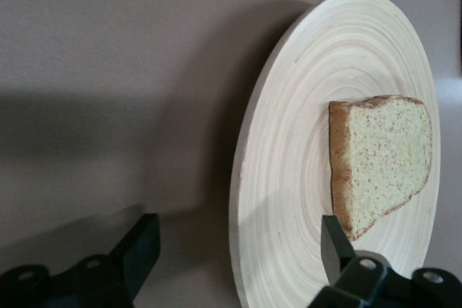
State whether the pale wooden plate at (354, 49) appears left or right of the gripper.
The side of the gripper that the pale wooden plate at (354, 49) is on is the right.

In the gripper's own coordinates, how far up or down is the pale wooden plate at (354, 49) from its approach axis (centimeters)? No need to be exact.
The TCP, moving up or down in the gripper's own frame to center on the pale wooden plate at (354, 49), needs to go 11 centimeters up.

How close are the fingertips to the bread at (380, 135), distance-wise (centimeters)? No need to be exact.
The distance from the fingertips to the bread at (380, 135) is 17 centimeters.

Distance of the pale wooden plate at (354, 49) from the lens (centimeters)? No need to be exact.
Looking through the camera, the pale wooden plate at (354, 49) is about 26 centimeters away.

